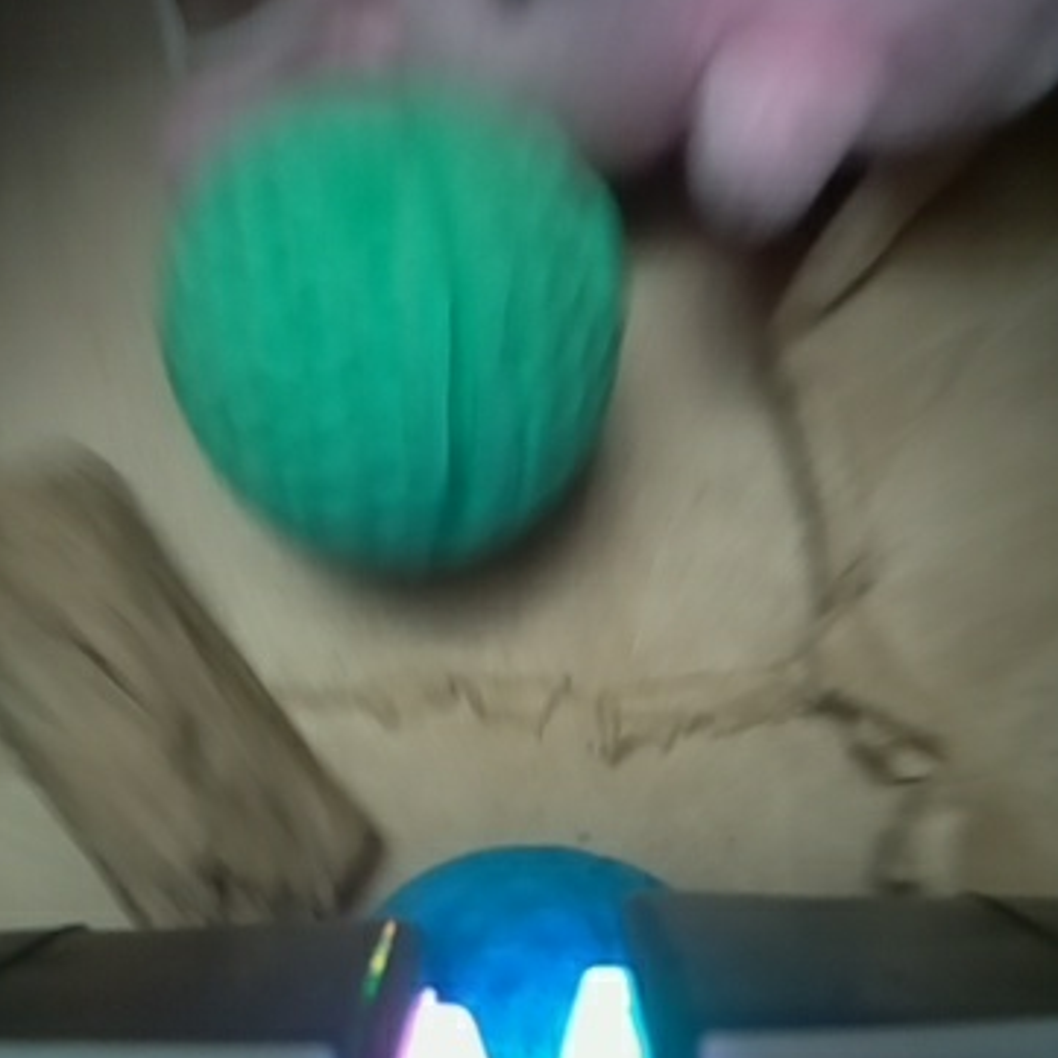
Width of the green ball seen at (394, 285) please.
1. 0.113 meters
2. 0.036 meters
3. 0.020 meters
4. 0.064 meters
2
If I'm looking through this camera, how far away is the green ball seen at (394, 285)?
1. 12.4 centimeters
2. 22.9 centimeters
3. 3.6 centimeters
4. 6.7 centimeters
4
